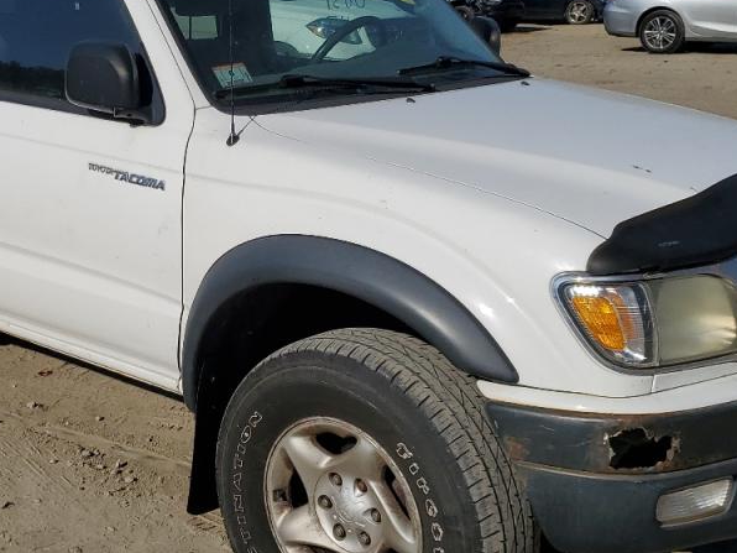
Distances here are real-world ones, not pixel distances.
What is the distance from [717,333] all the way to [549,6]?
2693 cm

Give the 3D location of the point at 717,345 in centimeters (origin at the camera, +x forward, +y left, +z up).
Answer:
(296, -79, -16)

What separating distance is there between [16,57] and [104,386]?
1697 millimetres

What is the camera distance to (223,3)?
12.7ft

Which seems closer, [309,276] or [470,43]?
[309,276]

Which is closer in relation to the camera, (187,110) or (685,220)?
(685,220)

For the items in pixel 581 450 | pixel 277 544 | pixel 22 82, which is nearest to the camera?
pixel 581 450

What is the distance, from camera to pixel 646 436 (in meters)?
2.79

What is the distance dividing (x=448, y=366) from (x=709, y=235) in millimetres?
654

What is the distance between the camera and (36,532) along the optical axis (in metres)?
3.95

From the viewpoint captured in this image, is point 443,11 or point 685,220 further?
point 443,11

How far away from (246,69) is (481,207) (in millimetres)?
1074

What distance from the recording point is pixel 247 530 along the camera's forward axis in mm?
3368

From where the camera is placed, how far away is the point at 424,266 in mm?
2973

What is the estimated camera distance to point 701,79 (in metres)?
16.4

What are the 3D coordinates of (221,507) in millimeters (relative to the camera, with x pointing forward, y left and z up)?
(3398, 397, -626)

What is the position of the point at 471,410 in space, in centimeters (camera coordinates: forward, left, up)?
(290, -23, -30)

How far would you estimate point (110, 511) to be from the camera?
162 inches

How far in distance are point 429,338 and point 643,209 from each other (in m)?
0.58

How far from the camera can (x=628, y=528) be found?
285cm

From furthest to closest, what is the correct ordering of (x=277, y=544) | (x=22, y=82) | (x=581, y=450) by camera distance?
(x=22, y=82) > (x=277, y=544) > (x=581, y=450)

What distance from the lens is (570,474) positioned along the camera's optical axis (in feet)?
9.24

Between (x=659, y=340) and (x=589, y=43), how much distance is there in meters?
20.9
